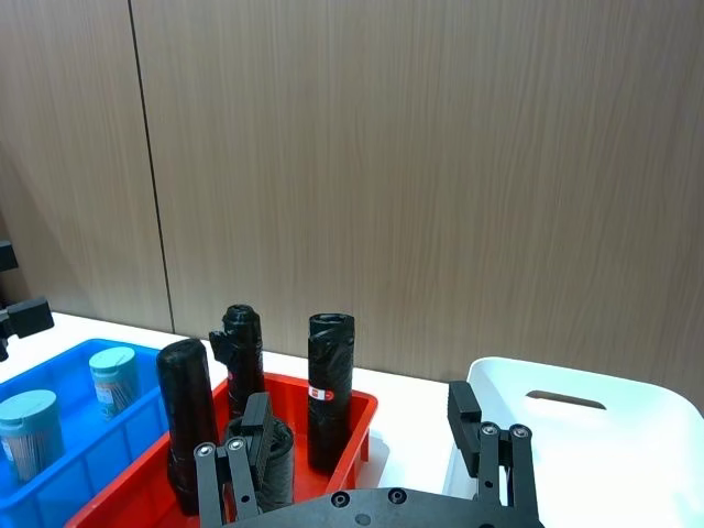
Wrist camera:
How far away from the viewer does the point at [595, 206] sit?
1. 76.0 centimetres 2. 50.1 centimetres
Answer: 2
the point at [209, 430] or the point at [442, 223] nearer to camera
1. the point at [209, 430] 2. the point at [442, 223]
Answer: 1
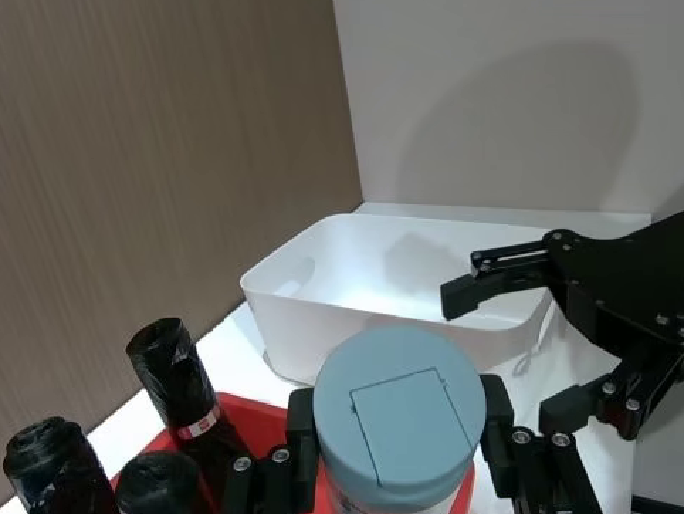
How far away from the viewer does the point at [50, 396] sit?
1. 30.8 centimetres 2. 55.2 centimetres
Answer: 2
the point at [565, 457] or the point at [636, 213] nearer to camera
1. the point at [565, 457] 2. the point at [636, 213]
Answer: 1
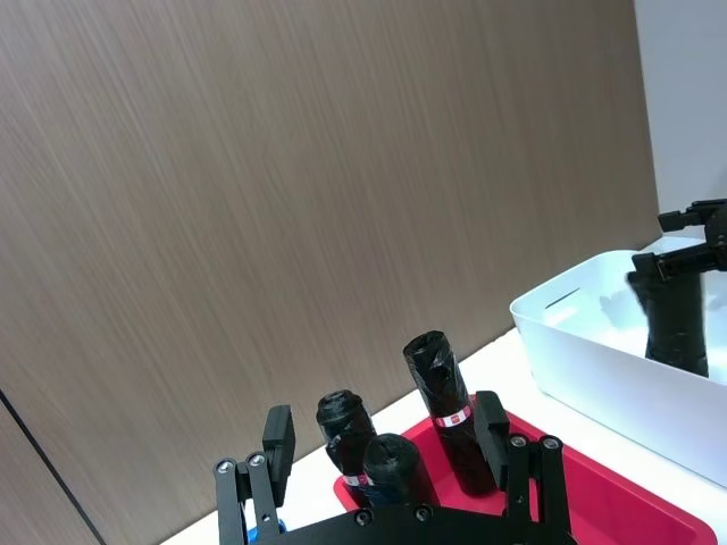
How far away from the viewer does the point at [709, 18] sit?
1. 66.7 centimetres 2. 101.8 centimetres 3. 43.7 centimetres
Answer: 1
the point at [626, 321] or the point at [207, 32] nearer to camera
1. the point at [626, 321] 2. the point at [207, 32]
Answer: 2
